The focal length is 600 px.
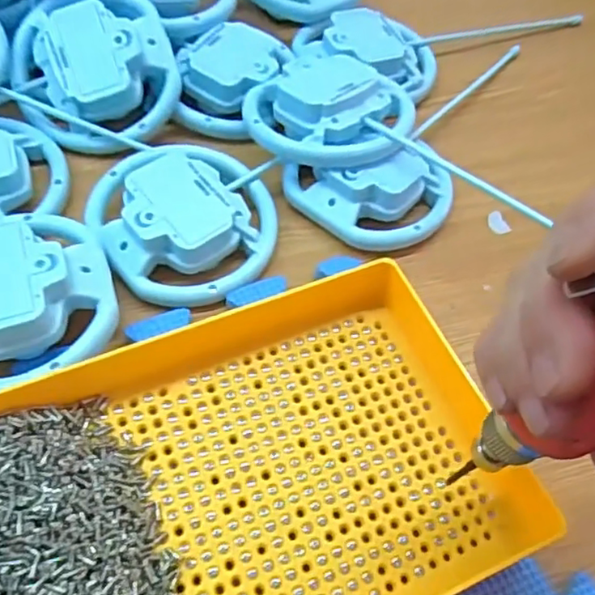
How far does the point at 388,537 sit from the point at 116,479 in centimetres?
11.7

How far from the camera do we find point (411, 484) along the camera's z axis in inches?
10.23

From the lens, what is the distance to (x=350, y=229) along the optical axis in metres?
0.354

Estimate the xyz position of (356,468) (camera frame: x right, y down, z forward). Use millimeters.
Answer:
(27, 77, 262)

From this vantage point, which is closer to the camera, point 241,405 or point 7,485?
point 7,485

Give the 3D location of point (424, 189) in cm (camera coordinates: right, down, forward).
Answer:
(8.0, -6.7, 37.7)

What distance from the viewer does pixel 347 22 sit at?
1.463 ft

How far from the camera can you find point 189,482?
0.832 feet

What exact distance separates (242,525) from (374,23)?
0.366 m

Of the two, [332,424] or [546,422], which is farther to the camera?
[332,424]

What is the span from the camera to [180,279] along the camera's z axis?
0.334 meters

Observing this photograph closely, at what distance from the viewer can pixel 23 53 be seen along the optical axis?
398mm

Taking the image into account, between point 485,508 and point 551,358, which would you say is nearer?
point 551,358

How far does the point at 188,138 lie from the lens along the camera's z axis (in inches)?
16.54

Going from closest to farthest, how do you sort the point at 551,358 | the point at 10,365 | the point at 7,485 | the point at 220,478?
the point at 551,358 → the point at 7,485 → the point at 220,478 → the point at 10,365

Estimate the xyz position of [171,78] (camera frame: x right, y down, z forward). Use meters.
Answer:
(-0.080, -0.138, 0.393)

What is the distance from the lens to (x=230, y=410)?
0.275 meters

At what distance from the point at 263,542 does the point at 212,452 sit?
1.80 inches

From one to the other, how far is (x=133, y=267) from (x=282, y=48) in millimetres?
221

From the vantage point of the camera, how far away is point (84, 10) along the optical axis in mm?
379

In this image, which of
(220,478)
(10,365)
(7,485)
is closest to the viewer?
(7,485)

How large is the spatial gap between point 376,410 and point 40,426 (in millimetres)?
149

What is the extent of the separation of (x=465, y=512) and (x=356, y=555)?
0.053m
